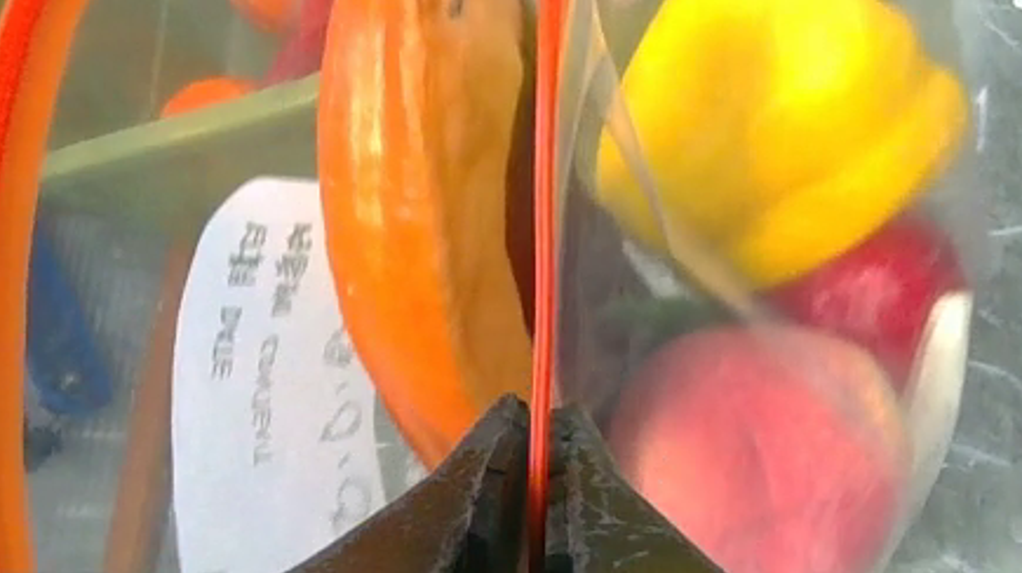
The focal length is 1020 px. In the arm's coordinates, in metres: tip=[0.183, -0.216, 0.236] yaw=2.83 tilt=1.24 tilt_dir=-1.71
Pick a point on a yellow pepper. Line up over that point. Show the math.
Yellow pepper: pixel (799, 118)
Spot straight below the gripper: (711, 486)
Error right in the picture ~ 0.024 m
Error up in the picture ~ 0.078 m
Picture right, in the arm's axes = (cos(yaw), sin(yaw)) = (cos(2.83), sin(2.83)) = (-0.952, 0.307)
Picture up, in the arm's axes = (-sin(yaw), cos(yaw)) = (-0.307, -0.952)
Move = error right * picture right + error up * picture up = 0.024 * (-0.952, 0.307) + 0.078 * (-0.307, -0.952) = (-0.047, -0.067) m
Goal = tip + move = (0.183, -0.216) + (-0.047, -0.067) = (0.136, -0.283) m
Length of the move = sqrt((-0.047)**2 + (-0.067)**2) = 0.082 m
Already lined up (within 0.02 m)? 0.082 >= 0.02, so no
